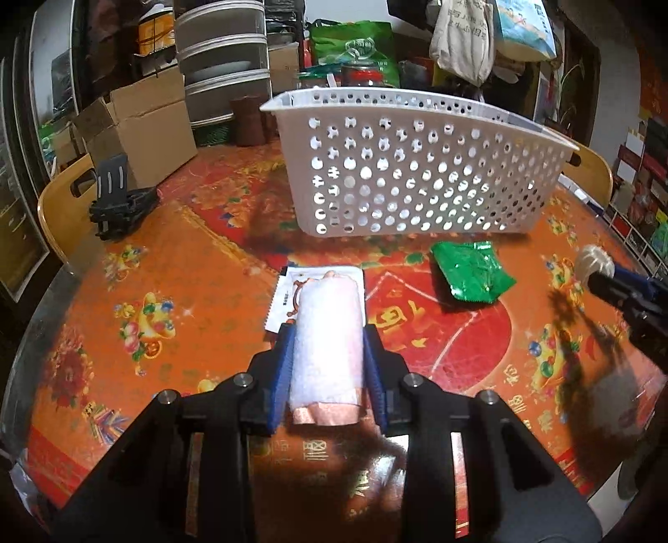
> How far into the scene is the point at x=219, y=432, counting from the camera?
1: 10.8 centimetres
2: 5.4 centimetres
2
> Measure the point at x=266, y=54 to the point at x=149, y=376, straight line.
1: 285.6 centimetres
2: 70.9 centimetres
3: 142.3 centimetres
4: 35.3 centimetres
2
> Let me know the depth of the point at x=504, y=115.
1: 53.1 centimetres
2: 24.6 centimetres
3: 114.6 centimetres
2
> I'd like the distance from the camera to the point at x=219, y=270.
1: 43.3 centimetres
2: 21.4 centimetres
2
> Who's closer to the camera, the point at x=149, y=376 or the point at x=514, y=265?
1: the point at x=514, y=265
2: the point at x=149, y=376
2
